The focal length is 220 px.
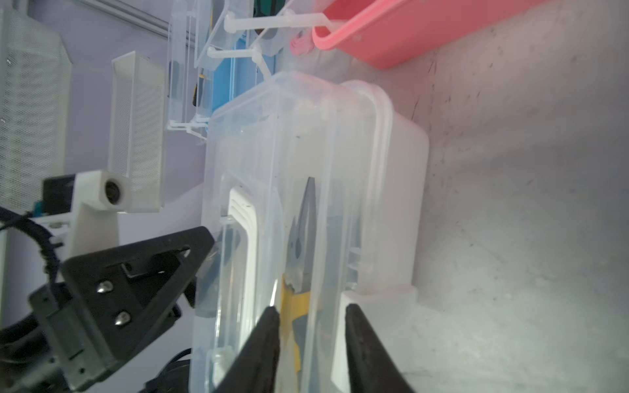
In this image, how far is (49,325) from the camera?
13.5 centimetres

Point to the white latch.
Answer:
[377,296]

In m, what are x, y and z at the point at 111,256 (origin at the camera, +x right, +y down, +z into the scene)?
(-0.131, 0.039, 0.144)

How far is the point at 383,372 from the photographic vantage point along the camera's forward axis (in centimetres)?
6.1

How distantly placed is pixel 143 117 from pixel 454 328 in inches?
24.66

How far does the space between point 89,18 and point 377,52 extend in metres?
0.740

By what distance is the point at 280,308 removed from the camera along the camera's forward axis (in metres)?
0.110

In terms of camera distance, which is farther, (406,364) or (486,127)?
(406,364)

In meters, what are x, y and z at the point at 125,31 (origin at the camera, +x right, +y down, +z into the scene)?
(-0.475, -0.388, 0.564)

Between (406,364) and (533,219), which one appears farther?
(406,364)

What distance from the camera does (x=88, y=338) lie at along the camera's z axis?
0.131m

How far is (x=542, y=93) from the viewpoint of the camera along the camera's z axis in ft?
0.410

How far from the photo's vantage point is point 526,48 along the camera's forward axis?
0.131 meters

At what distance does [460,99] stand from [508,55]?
0.031 m

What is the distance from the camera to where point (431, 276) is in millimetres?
166

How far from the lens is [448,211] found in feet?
0.522

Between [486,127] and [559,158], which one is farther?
[486,127]

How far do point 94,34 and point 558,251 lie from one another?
86.7 centimetres
